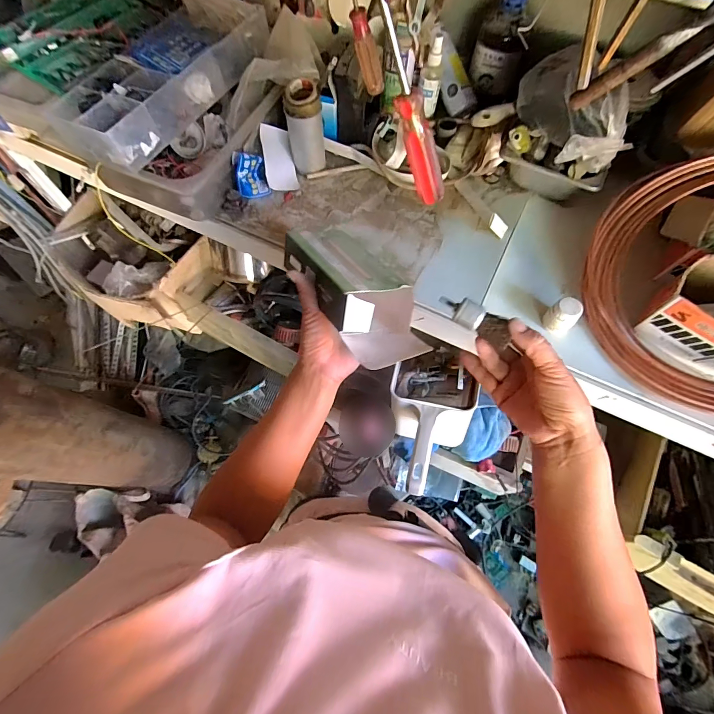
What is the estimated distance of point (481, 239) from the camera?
592 mm

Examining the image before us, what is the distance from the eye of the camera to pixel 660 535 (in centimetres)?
68.3

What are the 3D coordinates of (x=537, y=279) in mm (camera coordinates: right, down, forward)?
(271, -116, 563)

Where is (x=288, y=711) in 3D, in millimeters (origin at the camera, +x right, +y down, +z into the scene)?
(-31, 163, 172)

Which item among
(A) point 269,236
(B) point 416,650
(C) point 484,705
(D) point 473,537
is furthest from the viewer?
(D) point 473,537

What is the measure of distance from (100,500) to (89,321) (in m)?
0.586

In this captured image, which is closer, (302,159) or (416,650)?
(416,650)

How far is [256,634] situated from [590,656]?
30.2 centimetres

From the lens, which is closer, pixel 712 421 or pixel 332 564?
pixel 332 564

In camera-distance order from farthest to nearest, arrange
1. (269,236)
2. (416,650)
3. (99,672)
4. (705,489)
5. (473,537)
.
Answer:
(473,537), (705,489), (269,236), (416,650), (99,672)

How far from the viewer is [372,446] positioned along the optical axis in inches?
27.44

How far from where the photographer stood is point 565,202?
62.8 centimetres

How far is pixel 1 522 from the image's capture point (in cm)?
93.4

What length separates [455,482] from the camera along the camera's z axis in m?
1.185

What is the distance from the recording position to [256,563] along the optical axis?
0.777 feet

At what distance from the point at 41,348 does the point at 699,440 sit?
2108 millimetres

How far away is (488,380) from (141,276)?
0.767m

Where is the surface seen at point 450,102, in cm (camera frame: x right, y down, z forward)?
(16.6, -45.1, 66.7)

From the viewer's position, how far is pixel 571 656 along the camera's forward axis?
0.332 metres

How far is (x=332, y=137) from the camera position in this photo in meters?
0.646

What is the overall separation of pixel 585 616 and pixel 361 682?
0.242 m

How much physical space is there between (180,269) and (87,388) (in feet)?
2.766

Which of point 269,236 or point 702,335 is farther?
point 269,236
